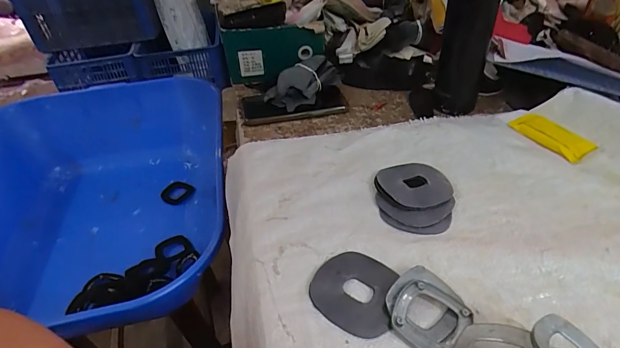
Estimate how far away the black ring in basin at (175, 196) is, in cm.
82.5
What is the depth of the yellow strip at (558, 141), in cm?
50.3
